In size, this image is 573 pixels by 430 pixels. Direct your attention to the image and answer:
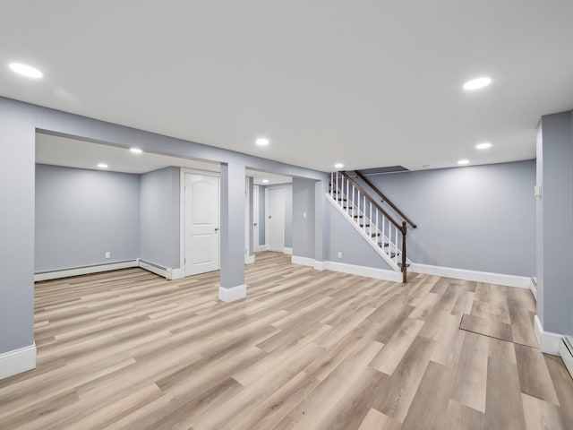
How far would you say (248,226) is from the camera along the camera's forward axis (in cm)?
674

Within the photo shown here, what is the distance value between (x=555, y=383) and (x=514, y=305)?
6.67ft

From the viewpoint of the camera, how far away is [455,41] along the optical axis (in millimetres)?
1381

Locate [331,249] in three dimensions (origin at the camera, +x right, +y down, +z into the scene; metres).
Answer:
(1.04, 0.79, 5.91)

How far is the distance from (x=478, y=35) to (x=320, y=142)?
217 centimetres

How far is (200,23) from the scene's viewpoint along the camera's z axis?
1.26 metres

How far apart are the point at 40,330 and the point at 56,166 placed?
370 centimetres

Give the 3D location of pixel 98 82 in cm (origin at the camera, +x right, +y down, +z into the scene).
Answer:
(-135, -95, 183)

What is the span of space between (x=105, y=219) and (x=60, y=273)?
131 cm

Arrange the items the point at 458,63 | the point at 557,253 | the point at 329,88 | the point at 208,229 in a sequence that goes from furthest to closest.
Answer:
1. the point at 208,229
2. the point at 557,253
3. the point at 329,88
4. the point at 458,63

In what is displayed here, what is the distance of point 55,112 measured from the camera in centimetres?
228

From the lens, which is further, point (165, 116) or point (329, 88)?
point (165, 116)

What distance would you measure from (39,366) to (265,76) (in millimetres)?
3018

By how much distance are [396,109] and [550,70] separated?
3.19 ft

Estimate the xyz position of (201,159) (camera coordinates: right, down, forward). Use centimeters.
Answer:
(-114, -76, 347)

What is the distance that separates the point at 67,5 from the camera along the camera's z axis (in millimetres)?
1142

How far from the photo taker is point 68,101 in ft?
6.97

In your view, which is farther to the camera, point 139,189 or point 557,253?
point 139,189

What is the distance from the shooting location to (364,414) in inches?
66.5

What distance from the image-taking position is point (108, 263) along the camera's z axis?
19.0 ft

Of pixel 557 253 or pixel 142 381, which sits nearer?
pixel 142 381

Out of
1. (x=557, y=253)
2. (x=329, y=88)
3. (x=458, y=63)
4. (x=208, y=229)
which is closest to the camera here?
(x=458, y=63)

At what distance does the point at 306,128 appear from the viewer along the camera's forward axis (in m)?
2.85
